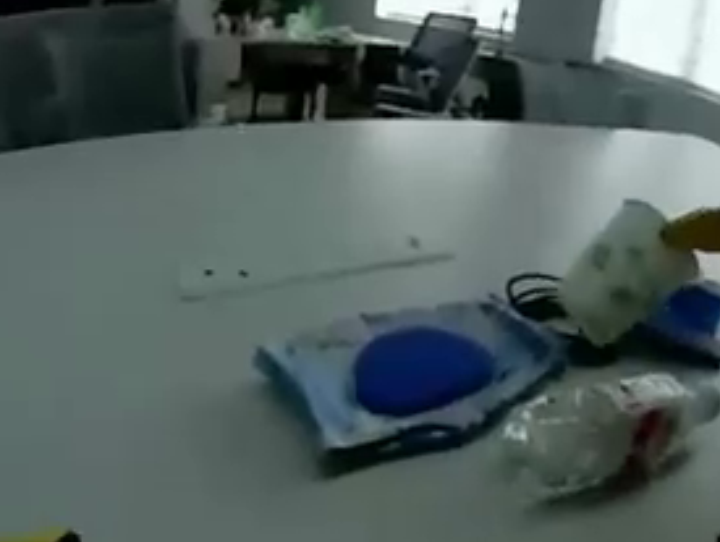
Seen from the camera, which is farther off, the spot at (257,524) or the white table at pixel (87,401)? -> The white table at pixel (87,401) is the farther one.
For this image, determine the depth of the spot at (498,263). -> That's 554 millimeters.
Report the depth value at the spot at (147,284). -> I'd estimate 502 millimeters.
